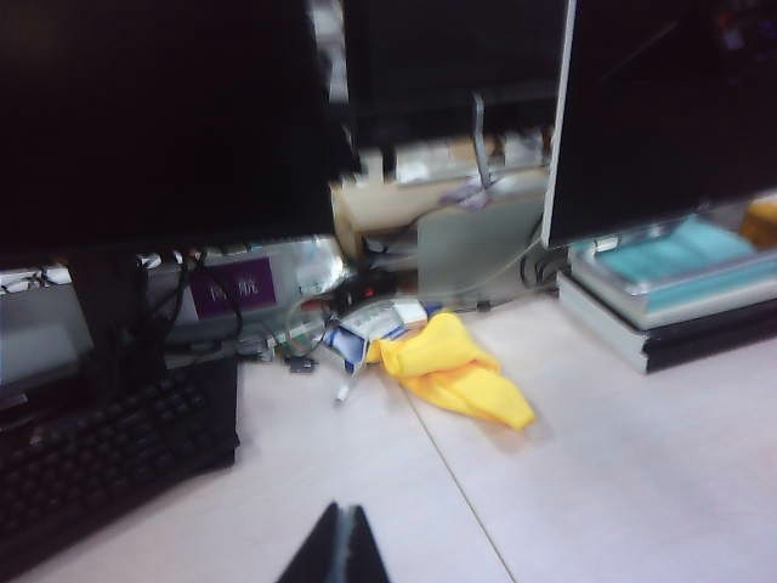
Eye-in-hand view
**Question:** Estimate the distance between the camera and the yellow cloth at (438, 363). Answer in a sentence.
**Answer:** The depth is 72.8 centimeters.

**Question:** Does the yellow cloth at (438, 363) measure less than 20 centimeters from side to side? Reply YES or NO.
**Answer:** YES.

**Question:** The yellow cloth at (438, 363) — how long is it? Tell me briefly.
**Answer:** About 20.1 centimeters, I think.

